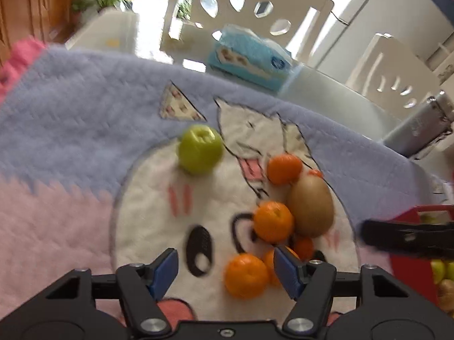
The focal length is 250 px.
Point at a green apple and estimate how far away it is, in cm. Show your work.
Location: (199, 154)
Endpoints: (184, 171), (214, 129)
Span in the image = sqrt((214 - 184)**2 + (171 - 129)**2) = 52 px
Physical span ~ 4.8 cm
Depth = focal length * physical span / span in the image = 250 * 4.8 / 52 = 23.1 cm
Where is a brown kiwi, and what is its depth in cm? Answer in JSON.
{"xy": [310, 206], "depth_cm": 23.3}
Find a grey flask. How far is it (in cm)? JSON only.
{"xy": [421, 127], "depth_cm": 37.6}
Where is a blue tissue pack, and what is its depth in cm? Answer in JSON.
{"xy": [249, 56], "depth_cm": 34.7}
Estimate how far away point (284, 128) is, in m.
0.318
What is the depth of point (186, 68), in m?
0.299
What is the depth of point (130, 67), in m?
0.271
